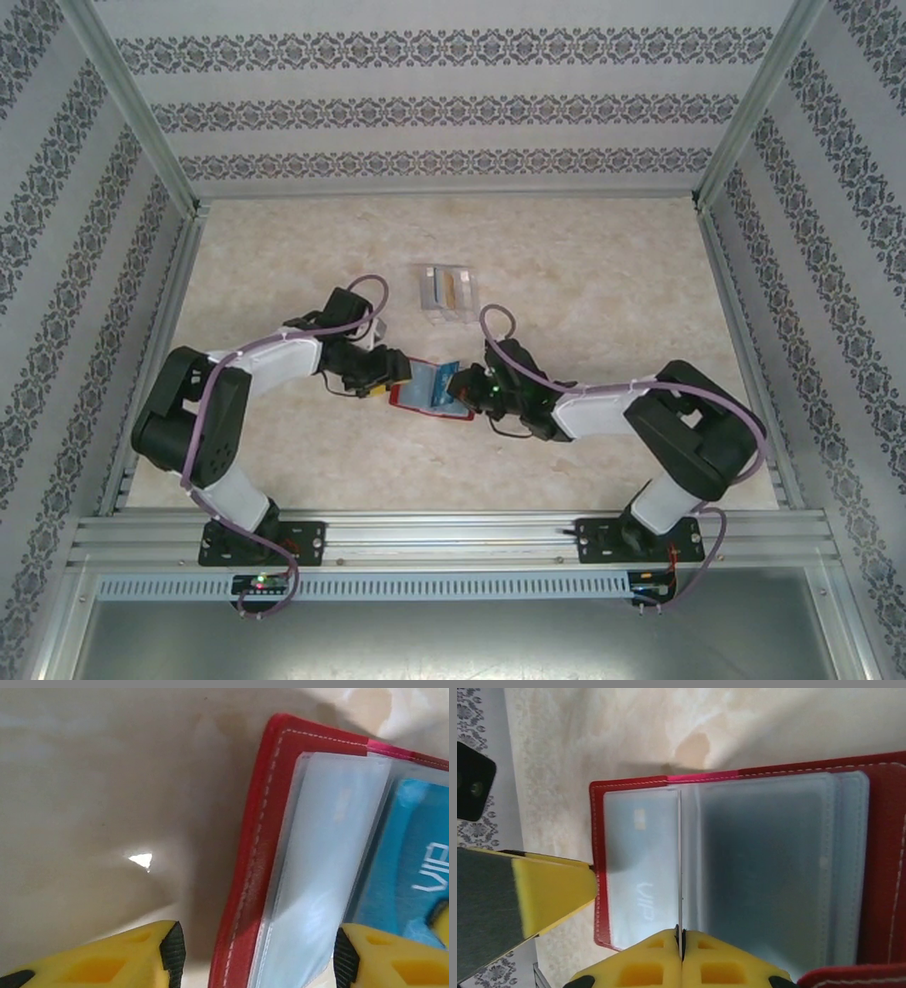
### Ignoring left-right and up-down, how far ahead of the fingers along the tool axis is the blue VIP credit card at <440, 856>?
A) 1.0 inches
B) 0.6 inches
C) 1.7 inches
C)

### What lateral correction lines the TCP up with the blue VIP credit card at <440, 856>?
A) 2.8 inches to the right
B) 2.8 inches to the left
A)

